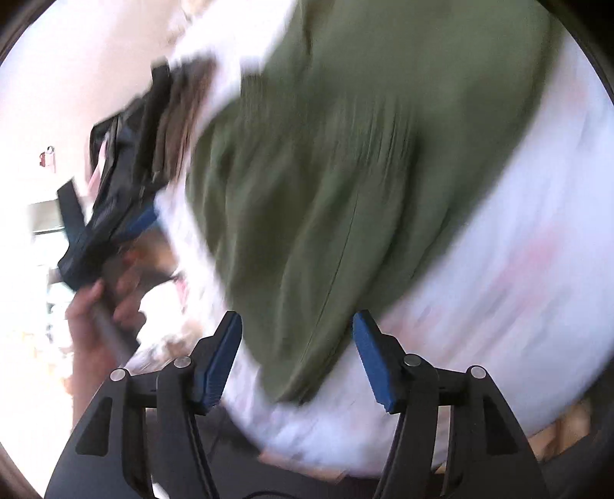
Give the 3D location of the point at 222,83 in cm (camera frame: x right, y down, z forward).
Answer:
(-16.5, -37.4, 38.7)

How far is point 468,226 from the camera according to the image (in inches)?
5.17

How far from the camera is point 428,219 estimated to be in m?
0.147

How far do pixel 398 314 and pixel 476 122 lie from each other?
0.528ft

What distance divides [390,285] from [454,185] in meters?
0.092

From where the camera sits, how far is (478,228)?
12.6 centimetres

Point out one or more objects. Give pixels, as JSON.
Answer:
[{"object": "pants", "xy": [345, 172]}]

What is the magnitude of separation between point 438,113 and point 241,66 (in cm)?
39.2

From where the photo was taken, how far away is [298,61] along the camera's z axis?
0.211 m

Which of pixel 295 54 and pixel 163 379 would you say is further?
pixel 295 54

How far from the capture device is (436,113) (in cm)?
12.5

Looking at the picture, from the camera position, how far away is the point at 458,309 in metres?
0.141

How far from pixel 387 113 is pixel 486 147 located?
83 mm

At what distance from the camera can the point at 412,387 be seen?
0.210 ft

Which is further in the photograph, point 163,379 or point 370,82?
point 370,82

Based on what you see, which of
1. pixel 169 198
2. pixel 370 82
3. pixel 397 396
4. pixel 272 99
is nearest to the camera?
pixel 397 396

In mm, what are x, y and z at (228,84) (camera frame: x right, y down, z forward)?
(-141, -344, 364)

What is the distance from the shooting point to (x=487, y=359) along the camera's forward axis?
121 millimetres
